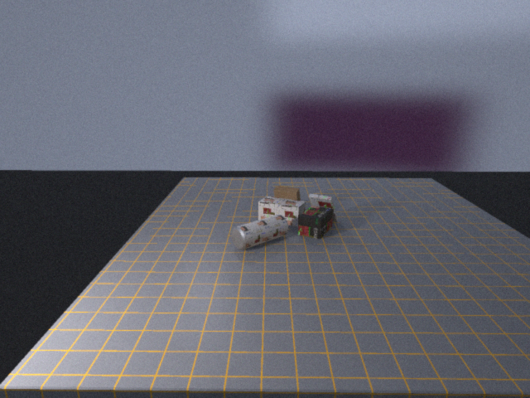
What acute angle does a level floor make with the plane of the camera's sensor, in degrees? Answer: 72
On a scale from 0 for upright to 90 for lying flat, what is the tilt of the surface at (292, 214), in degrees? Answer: 0
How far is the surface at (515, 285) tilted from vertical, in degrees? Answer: 90
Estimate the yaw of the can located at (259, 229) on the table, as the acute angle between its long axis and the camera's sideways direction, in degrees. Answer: 40
